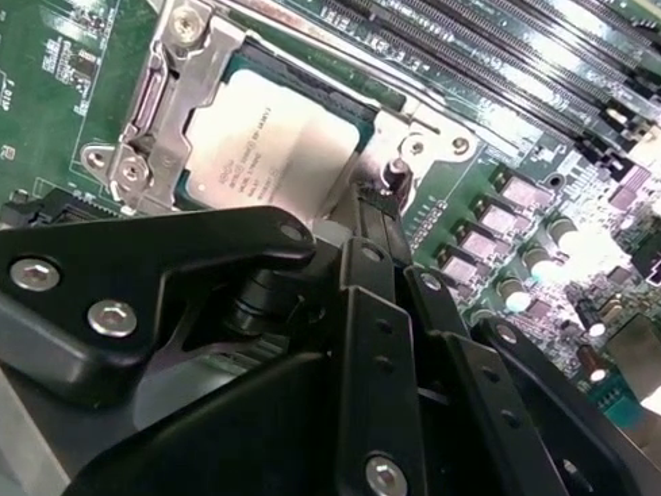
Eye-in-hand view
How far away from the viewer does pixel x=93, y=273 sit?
7.7 cm

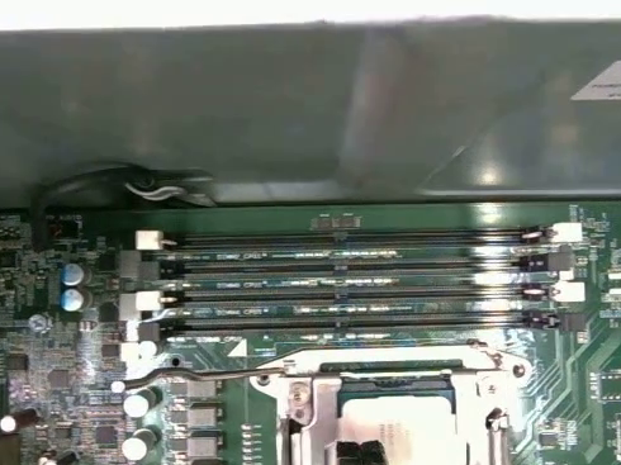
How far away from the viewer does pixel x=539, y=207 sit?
18.6 cm

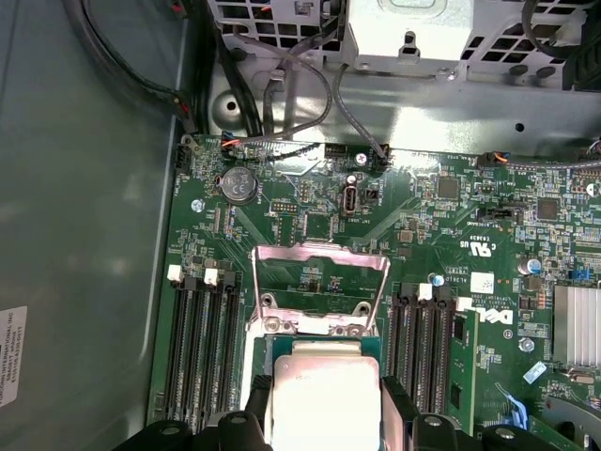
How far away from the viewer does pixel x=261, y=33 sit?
22.1 cm

